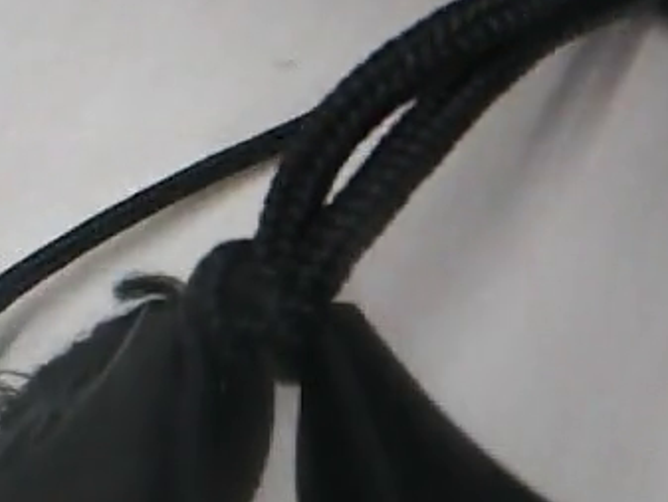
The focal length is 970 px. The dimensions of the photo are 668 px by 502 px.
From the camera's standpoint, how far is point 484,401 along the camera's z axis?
0.26 m

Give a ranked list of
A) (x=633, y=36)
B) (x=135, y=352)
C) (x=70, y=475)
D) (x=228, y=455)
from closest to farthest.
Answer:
(x=70, y=475) → (x=135, y=352) → (x=228, y=455) → (x=633, y=36)

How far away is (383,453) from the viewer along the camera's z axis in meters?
0.08

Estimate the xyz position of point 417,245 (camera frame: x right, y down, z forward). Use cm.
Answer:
(2.2, -0.2, 26.4)

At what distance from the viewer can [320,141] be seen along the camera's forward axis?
0.12 meters

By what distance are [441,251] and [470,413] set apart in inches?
1.67

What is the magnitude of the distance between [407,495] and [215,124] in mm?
199

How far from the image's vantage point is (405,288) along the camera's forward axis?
25.9 centimetres

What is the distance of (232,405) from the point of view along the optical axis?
0.12m

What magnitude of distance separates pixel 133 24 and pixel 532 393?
14.6 cm

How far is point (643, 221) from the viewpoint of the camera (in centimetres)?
27.7

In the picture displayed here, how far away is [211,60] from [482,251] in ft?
0.30

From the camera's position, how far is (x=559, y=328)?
0.26 m

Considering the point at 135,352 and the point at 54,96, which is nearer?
the point at 135,352

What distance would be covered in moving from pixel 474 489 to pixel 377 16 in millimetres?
222

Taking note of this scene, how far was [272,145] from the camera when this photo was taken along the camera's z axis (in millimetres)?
262

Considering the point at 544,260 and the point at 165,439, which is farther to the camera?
the point at 544,260

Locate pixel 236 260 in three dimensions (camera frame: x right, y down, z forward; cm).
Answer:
(-1.2, 0.1, 12.3)

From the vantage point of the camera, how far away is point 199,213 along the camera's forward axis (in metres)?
0.26

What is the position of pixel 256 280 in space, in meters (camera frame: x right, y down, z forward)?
(-0.010, 0.004, 0.121)

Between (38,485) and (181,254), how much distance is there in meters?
0.18

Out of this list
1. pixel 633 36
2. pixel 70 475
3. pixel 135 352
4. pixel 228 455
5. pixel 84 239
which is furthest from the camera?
pixel 633 36

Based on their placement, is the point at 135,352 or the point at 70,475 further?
the point at 135,352
